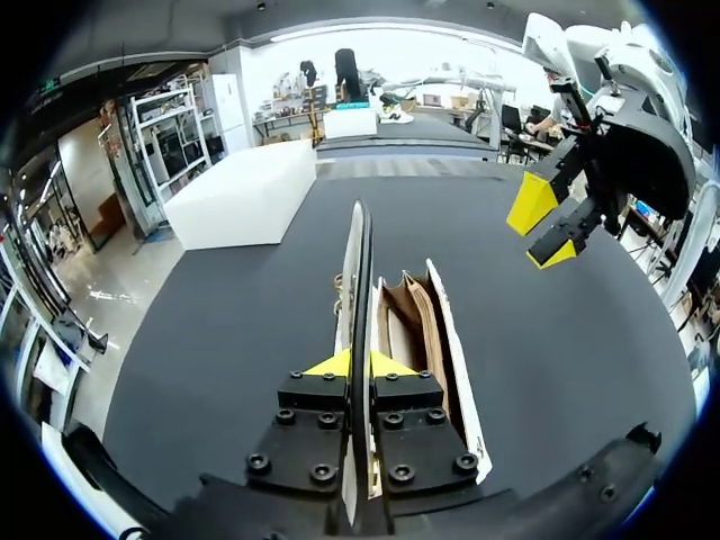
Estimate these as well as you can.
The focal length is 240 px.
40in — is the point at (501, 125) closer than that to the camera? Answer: no
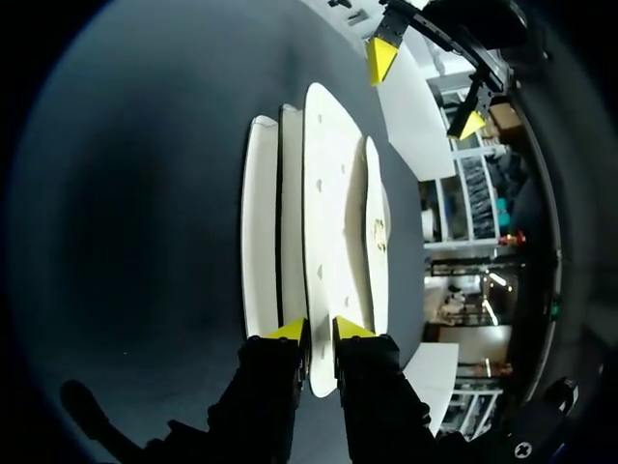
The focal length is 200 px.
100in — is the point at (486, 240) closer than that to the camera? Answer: yes
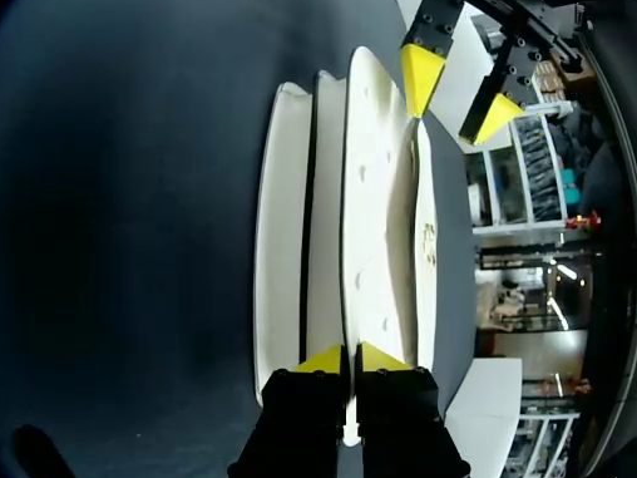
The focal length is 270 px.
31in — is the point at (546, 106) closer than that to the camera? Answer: no
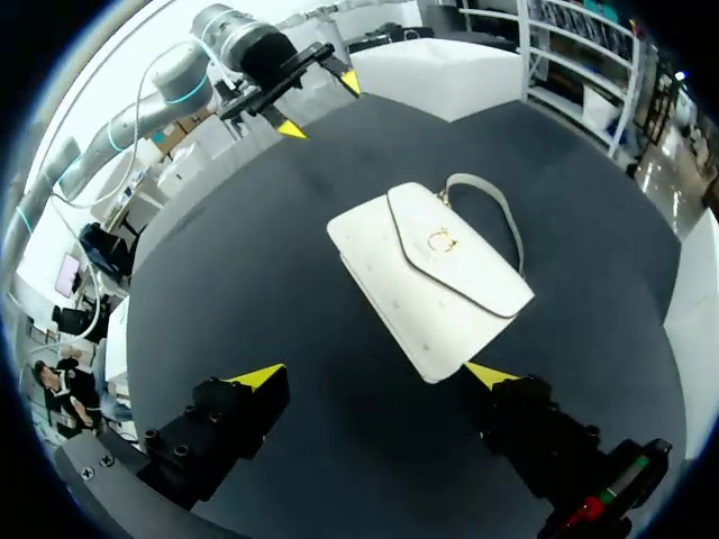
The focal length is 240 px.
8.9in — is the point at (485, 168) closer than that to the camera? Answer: no
